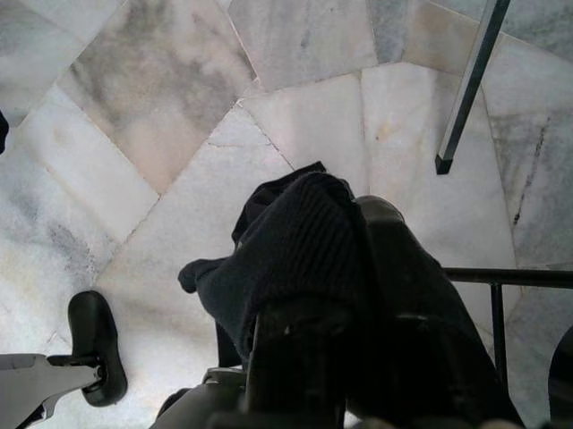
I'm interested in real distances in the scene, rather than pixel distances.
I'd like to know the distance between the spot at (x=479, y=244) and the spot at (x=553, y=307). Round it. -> About 17 cm
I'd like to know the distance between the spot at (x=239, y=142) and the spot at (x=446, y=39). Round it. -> About 46 cm
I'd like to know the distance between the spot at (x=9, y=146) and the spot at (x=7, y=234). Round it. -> About 17 cm
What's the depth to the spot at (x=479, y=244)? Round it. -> About 66 cm
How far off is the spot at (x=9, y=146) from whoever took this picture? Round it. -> About 69 cm
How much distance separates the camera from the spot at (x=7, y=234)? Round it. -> About 67 cm
